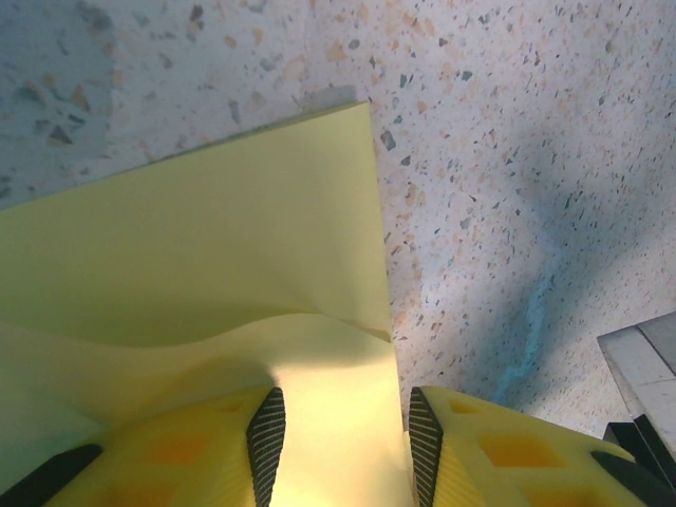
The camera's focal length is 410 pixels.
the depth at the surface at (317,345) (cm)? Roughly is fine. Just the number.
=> 9
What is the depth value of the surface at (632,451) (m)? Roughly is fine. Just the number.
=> 0.13
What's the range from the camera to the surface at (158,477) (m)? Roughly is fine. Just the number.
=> 0.06
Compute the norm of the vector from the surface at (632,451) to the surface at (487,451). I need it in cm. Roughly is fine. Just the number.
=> 11
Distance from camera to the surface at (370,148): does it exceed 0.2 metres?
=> no
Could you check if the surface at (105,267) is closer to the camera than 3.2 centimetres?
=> no
